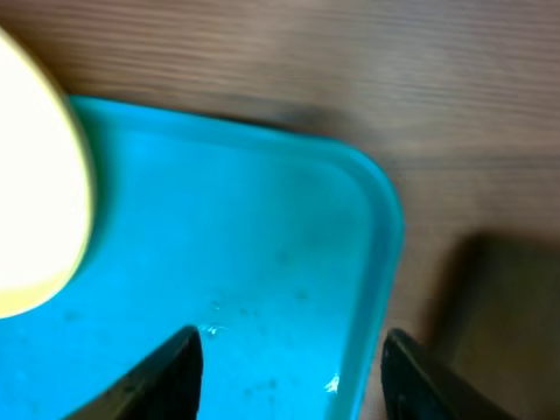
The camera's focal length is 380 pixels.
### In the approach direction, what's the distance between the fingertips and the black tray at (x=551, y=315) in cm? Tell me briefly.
10 centimetres or so.

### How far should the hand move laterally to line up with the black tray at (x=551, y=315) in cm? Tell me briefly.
15 centimetres to the right, approximately.

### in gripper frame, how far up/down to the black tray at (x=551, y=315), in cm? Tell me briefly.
You'd move 7 centimetres down.

